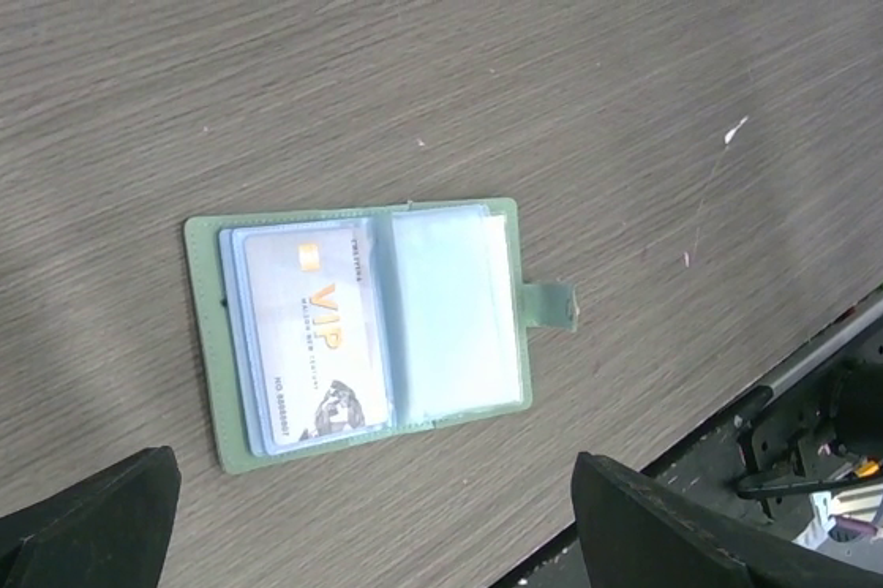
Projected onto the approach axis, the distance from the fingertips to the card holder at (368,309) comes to 13.4cm.
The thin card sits 14.4cm from the gripper's fingertips.
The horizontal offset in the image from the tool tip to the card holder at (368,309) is 0.4cm to the left.
